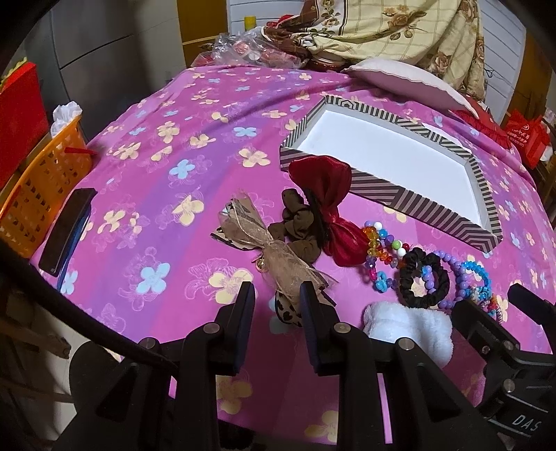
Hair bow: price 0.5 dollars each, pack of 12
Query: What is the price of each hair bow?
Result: 0.5 dollars
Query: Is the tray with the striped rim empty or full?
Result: The tray is empty.
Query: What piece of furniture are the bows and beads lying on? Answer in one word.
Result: Table
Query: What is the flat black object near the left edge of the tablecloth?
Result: It looks like a black smartphone.
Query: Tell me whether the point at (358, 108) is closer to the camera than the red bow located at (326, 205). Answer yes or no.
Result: No.
